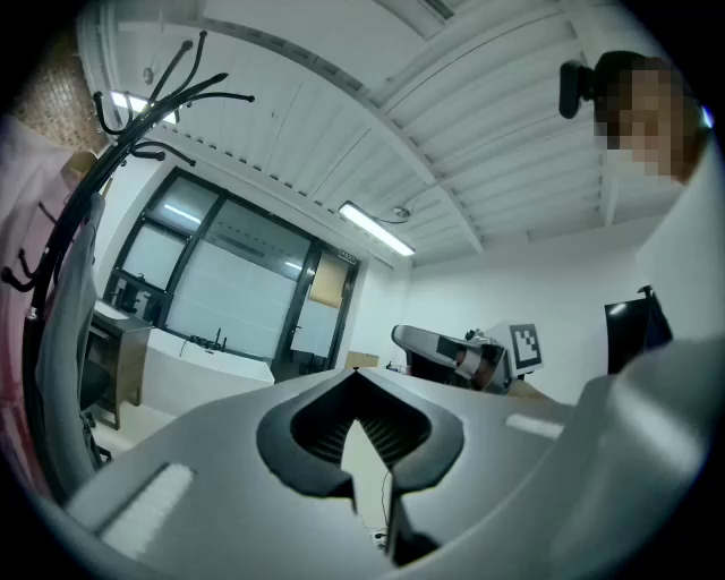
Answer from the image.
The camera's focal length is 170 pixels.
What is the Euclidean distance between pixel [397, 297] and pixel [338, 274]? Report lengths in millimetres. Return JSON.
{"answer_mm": 1133}
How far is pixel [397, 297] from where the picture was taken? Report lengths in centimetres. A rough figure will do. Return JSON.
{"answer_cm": 303}
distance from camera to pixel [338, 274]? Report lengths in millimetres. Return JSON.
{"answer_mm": 3038}
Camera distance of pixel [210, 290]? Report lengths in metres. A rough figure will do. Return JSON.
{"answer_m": 1.86}
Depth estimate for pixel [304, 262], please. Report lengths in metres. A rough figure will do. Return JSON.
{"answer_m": 2.76}
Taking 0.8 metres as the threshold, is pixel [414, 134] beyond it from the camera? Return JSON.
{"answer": true}
